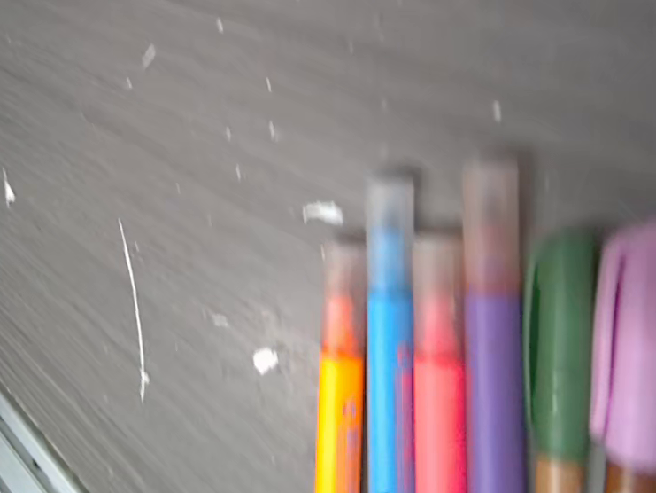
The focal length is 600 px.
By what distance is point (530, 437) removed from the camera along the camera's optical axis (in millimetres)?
198

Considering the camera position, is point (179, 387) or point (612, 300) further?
point (179, 387)

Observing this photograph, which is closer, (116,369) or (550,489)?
(550,489)

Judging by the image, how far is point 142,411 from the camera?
0.898 ft

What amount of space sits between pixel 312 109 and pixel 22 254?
19.7cm

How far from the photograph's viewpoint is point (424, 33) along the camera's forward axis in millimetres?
207

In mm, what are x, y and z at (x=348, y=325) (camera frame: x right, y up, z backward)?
(4, -25, -214)

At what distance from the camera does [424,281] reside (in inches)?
7.94

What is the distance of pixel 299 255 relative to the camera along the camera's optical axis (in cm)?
23.3

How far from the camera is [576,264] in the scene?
0.604 feet

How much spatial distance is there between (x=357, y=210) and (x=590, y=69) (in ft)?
0.26

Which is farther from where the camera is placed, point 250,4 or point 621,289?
point 250,4

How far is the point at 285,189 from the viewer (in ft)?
0.77

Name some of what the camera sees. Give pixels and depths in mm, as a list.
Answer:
- green cap (560, 340): 187 mm
- lilac cap (638, 331): 177 mm

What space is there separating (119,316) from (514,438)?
0.574 ft

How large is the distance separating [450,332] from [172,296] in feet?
0.41

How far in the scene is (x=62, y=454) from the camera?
30.3 cm

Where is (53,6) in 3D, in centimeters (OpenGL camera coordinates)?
(-15.0, 12.3, -29.2)
